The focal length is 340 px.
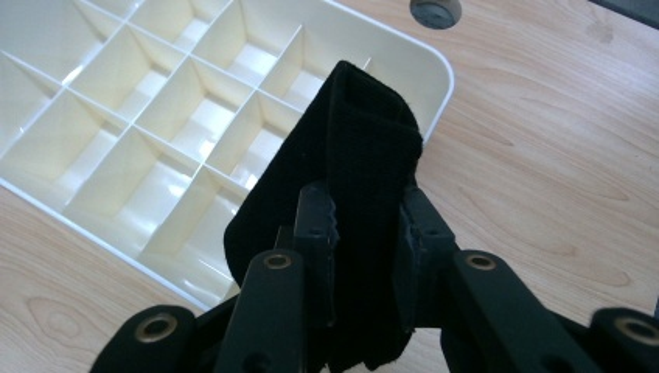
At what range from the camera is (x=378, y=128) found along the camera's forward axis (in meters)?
0.087

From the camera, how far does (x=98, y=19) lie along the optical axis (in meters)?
0.265

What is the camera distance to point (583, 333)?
0.060 m

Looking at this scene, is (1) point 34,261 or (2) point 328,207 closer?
(2) point 328,207

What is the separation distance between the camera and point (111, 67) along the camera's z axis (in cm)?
25.4

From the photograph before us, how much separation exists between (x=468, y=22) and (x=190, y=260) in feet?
1.050

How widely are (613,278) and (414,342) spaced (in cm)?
15.8

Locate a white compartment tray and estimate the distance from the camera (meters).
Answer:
(434, 66), 0.217 meters

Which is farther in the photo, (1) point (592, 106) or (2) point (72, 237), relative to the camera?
(1) point (592, 106)

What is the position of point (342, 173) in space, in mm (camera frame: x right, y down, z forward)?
(4, -4, 91)

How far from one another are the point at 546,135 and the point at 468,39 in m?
0.111

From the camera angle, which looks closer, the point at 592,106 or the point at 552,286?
the point at 552,286

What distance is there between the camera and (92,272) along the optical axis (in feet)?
0.786

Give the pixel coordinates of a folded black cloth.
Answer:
[350, 163]

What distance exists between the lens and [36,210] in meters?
0.251

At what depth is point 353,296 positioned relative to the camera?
97 mm

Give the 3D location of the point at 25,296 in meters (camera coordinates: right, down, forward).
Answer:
(-0.211, 0.076, 0.234)

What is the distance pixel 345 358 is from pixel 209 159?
15.7 centimetres

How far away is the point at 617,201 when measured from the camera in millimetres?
266
